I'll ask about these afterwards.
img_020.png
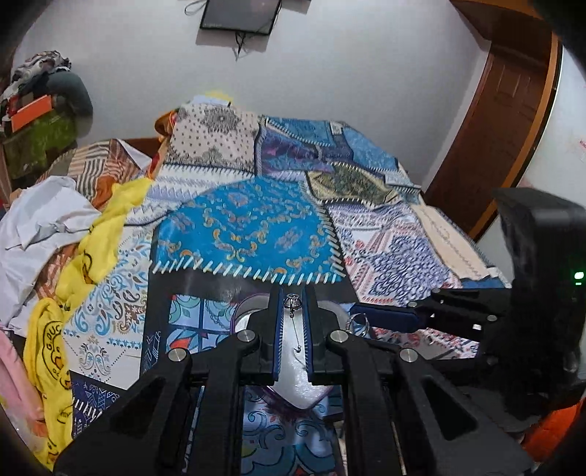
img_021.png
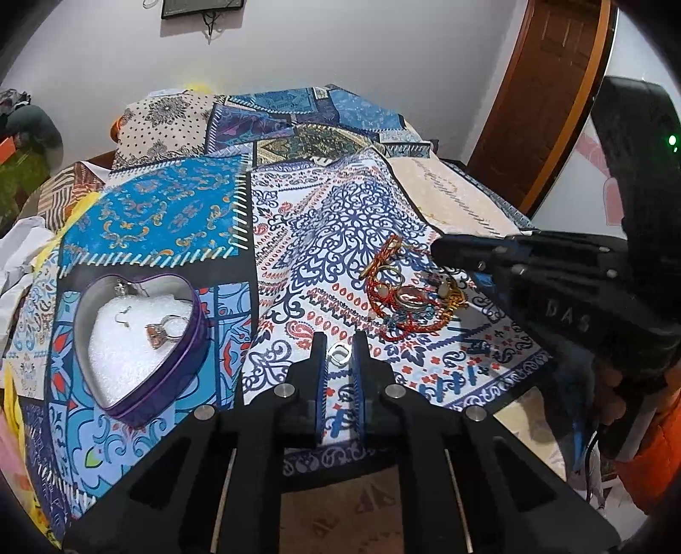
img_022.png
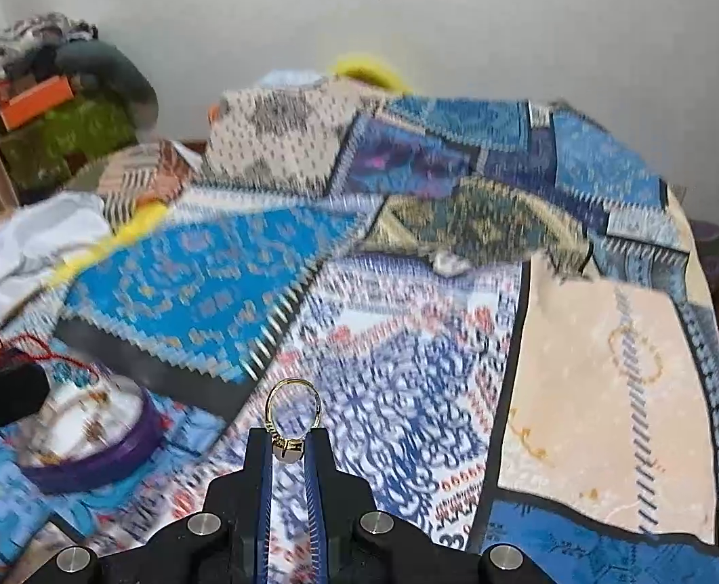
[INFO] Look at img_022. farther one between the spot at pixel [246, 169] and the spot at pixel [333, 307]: the spot at pixel [246, 169]
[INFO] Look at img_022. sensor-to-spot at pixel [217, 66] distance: 137.1 centimetres
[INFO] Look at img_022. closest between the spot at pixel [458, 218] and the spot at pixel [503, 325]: the spot at pixel [503, 325]
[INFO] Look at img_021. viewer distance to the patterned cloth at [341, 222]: 19.1 centimetres
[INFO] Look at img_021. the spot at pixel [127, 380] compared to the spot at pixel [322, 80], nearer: the spot at pixel [127, 380]
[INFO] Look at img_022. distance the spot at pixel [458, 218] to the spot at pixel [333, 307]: 19.6 centimetres
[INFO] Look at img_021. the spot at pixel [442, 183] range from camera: 34.9 centimetres
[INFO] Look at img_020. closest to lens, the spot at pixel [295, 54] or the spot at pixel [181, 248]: the spot at pixel [181, 248]
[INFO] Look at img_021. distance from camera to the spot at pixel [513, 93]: 127.3 centimetres
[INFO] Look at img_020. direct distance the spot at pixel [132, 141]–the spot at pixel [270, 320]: 90.5 centimetres
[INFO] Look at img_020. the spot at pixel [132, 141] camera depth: 63.7 centimetres
